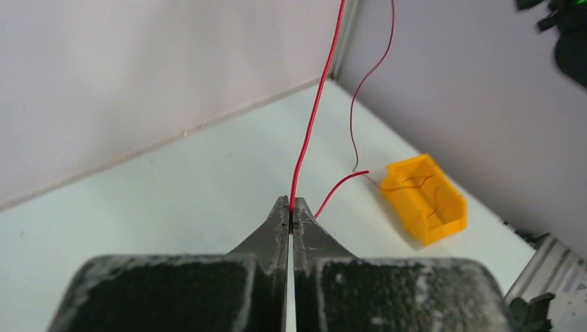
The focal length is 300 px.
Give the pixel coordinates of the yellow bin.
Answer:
[422,196]

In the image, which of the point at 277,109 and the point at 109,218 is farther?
the point at 277,109

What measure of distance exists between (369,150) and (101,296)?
789mm

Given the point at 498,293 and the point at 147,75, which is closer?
the point at 498,293

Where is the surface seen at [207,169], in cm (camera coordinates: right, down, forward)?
(-20.3, 0.6, 68.3)

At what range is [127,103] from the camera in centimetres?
59.9

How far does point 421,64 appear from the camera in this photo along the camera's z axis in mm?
764

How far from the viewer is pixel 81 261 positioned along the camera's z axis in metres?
0.53

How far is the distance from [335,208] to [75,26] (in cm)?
57.1

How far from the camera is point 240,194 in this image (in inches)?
25.80

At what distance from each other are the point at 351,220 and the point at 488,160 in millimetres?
389

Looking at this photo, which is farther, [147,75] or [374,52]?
[374,52]

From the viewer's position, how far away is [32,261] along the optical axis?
0.51 meters

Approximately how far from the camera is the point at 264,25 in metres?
0.69

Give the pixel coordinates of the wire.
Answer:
(315, 111)

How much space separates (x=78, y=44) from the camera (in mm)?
478

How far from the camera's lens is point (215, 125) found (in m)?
0.77

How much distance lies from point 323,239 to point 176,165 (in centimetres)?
64.9

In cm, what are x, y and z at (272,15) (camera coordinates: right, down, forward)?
(-5.4, -34.8, 68.3)
